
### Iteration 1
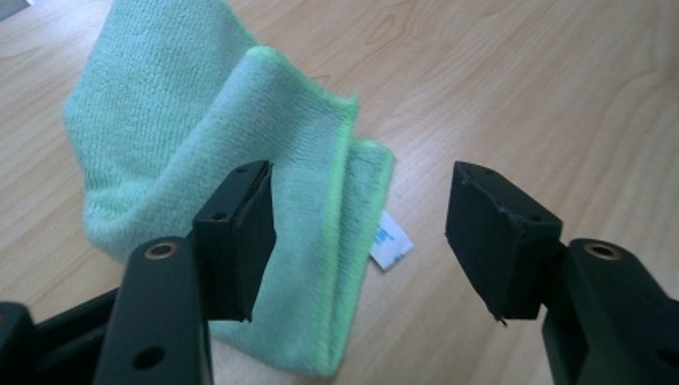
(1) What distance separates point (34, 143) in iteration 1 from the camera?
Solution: 20.0cm

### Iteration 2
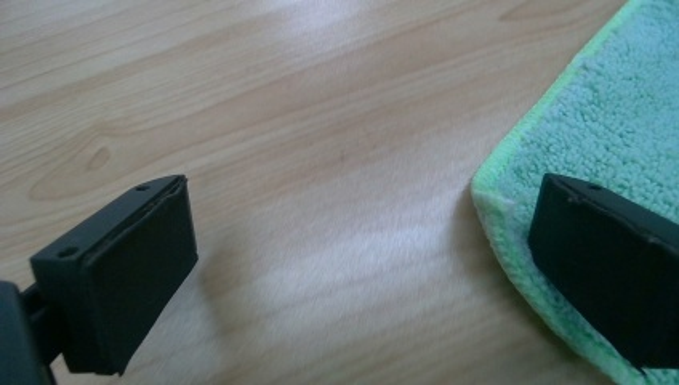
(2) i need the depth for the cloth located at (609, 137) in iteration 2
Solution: 9.8cm
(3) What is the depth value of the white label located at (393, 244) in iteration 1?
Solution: 16.9cm

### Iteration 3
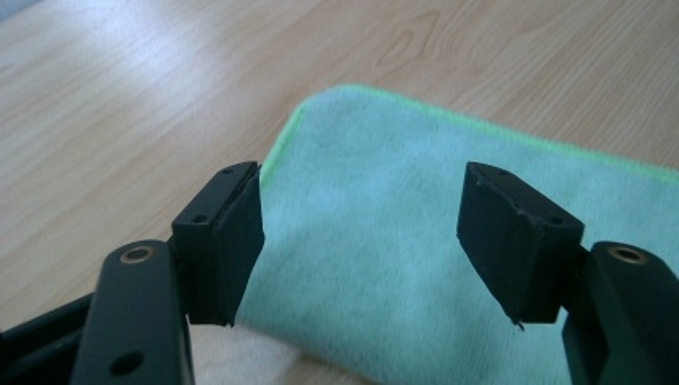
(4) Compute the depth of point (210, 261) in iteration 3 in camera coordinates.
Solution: 7.4cm
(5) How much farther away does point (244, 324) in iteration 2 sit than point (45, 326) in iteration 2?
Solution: 4.0cm

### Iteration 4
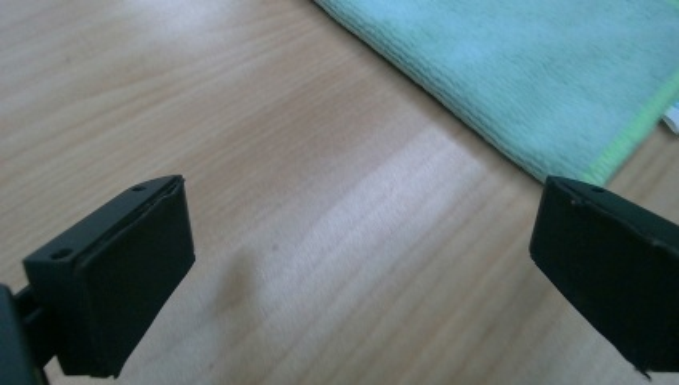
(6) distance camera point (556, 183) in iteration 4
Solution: 7.3cm
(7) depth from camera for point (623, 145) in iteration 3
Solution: 16.4cm
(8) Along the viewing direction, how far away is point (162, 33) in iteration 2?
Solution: 14.2cm
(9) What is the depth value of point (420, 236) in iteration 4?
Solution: 12.1cm
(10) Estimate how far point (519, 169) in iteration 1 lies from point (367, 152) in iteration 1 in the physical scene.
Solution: 8.4cm
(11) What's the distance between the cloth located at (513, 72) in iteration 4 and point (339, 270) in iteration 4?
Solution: 11.1cm
